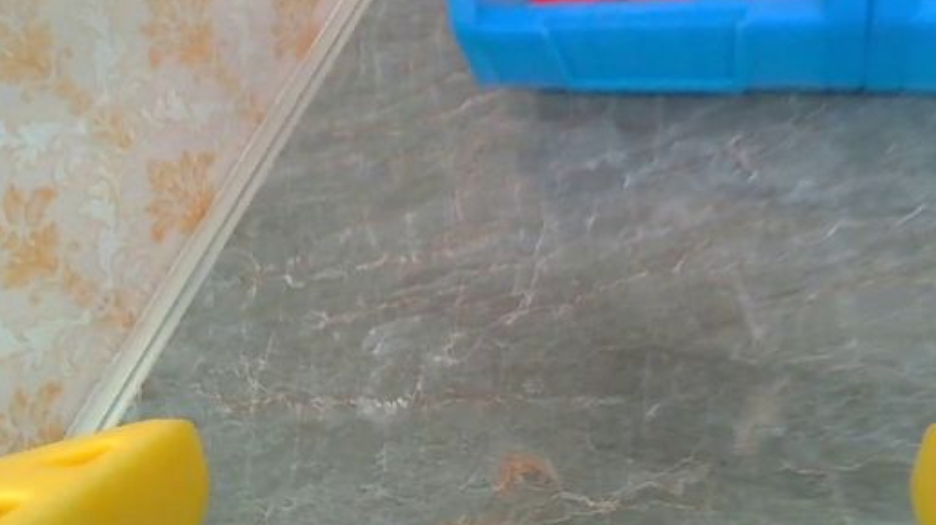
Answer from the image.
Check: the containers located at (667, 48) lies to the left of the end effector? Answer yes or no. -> No
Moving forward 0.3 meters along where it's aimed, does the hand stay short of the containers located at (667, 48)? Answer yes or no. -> No
